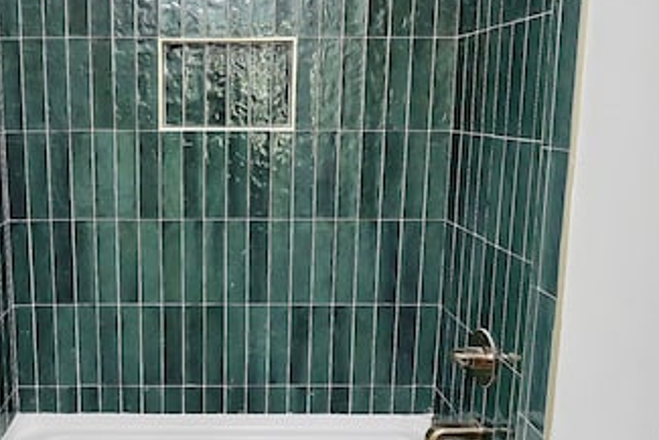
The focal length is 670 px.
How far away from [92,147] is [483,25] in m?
1.10

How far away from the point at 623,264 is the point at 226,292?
1176 mm

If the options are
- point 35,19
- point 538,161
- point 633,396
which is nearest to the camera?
point 633,396

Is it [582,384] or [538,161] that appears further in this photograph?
[538,161]

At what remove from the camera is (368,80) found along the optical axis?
194 cm

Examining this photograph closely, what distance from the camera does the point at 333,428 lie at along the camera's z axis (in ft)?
6.88

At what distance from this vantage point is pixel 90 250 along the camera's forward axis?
6.25ft

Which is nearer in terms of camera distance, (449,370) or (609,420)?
(609,420)

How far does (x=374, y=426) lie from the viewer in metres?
2.12

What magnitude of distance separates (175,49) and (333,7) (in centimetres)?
45

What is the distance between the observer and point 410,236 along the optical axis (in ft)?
6.75

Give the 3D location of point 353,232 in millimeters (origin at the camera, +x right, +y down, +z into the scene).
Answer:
(62, 35, 2025)

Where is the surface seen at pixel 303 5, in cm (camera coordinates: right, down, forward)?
(-8, -59, 187)

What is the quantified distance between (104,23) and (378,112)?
2.66ft

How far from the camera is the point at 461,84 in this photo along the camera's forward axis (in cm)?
195

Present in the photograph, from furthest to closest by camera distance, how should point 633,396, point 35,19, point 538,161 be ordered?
1. point 35,19
2. point 538,161
3. point 633,396

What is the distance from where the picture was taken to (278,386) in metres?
2.08

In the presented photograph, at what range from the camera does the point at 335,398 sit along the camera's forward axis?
2.12 m

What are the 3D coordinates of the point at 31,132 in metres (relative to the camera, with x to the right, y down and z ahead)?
(-0.85, -0.25, 1.81)

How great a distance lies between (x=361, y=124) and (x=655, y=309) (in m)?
1.09

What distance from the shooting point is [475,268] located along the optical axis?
1.83 m

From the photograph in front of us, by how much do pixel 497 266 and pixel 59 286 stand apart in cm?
122
